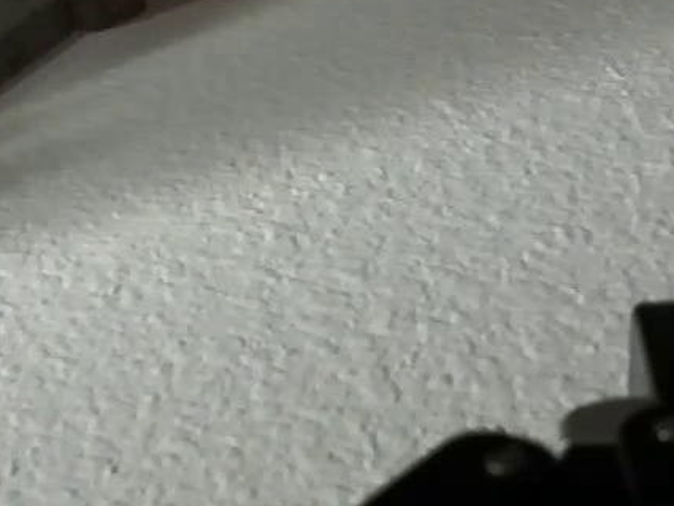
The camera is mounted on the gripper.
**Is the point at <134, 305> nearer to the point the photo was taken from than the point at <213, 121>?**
yes

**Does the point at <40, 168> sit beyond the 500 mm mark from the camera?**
no

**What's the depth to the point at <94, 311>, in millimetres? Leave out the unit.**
301

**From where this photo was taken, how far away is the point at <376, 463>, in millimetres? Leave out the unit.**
225

